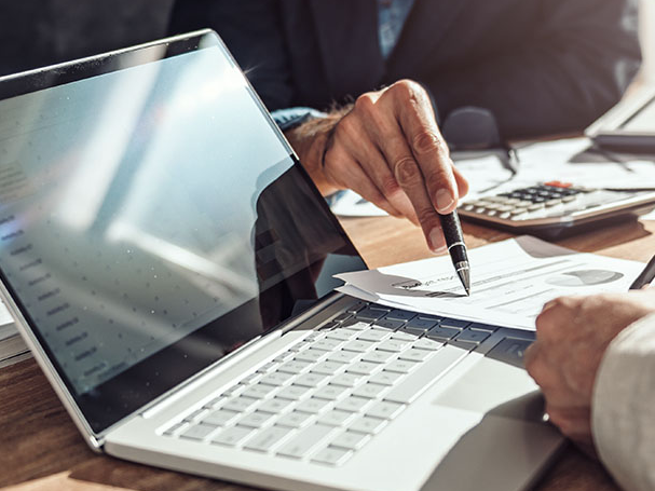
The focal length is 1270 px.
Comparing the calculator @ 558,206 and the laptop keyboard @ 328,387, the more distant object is the calculator.
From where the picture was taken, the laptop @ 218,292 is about 771 millimeters away.
